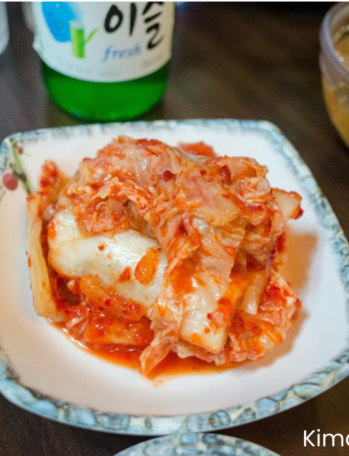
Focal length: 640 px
the kimchi at (164, 252) camera range: 25 cm
farther of pixel (21, 139) and pixel (343, 13): pixel (343, 13)
distance camera to pixel (3, 361): 23 cm
estimated 3D distance, the kimchi at (164, 252) to pixel (343, 13): 20 cm
pixel (53, 151) depth from viewpoint: 31 cm
spatial distance pixel (21, 139) to pixel (3, 361): 11 cm
